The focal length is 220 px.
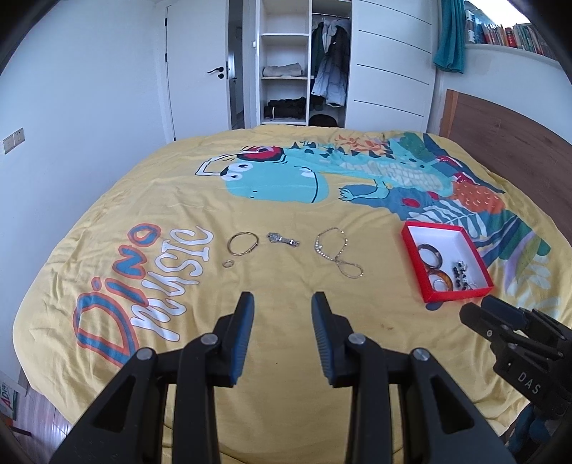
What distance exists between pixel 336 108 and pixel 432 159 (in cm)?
114.1

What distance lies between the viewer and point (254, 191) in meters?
0.618

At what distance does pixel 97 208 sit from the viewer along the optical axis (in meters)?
0.587

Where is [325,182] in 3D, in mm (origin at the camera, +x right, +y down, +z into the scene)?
(130, -182, 663)

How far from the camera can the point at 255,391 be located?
23.9cm

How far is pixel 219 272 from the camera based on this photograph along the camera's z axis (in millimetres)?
401

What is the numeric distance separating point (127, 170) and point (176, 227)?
1626mm

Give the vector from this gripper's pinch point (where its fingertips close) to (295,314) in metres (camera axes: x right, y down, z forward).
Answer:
(0.019, 0.084, 0.207)

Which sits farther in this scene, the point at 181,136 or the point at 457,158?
the point at 181,136

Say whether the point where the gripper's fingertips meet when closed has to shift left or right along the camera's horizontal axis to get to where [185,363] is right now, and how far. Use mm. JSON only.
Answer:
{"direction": "left", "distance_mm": 33}

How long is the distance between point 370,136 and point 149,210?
1176mm

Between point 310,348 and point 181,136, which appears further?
point 181,136

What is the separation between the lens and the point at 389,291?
0.369 meters

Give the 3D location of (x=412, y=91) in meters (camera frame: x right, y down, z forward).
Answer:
(0.993, -1.152, 1.179)

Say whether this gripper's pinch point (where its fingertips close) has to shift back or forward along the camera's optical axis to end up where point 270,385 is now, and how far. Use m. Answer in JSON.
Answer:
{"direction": "forward", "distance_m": 0.116}

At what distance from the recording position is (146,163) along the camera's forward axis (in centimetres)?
91.5

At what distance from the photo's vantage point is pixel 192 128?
1.859 m

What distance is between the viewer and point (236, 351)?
7.4cm

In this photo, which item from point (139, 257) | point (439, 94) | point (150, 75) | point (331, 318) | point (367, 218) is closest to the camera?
point (331, 318)

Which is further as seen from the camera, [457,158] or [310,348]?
[457,158]

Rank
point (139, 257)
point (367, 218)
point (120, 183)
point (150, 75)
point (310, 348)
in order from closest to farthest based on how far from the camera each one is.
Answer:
1. point (310, 348)
2. point (139, 257)
3. point (367, 218)
4. point (120, 183)
5. point (150, 75)

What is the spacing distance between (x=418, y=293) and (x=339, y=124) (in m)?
1.843

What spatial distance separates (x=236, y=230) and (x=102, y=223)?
45.6cm

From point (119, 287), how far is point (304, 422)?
0.401 metres

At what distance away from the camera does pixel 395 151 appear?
3.086 feet

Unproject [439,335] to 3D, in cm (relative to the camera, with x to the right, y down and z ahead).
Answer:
(27.5, 16.6, 28.7)

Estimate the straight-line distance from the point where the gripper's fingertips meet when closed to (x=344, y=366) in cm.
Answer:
6.7
